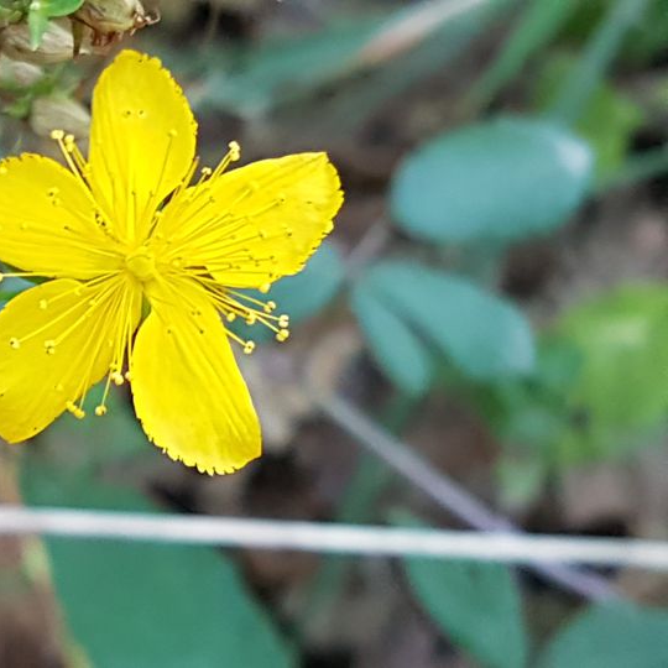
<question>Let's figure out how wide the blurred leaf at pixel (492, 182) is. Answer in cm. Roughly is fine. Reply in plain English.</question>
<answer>roughly 1 cm</answer>
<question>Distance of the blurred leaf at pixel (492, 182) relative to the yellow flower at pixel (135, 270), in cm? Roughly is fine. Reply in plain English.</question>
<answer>Approximately 4 cm.</answer>
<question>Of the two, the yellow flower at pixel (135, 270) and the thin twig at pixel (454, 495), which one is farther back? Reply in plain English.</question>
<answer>The thin twig, I'd say.</answer>
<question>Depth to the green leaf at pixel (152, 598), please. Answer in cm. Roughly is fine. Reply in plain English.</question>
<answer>13 cm, roughly.</answer>
